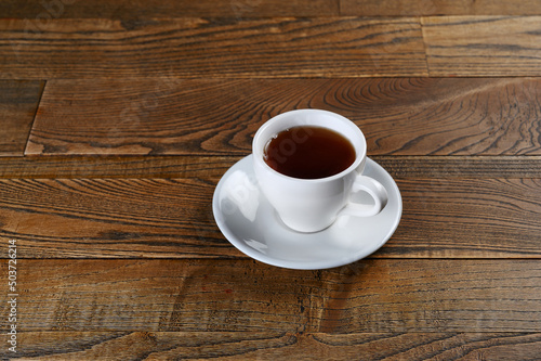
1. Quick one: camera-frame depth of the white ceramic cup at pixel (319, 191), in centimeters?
approx. 57.5 centimeters
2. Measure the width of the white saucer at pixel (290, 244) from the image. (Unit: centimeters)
approx. 14.2 centimeters
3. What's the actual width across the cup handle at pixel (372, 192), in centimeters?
approx. 2.9 centimeters
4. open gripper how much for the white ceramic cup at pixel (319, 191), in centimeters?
approx. 9.3 centimeters
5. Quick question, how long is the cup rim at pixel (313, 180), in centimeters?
approx. 8.7 centimeters
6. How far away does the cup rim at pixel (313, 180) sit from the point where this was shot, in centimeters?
approx. 57.0 centimeters
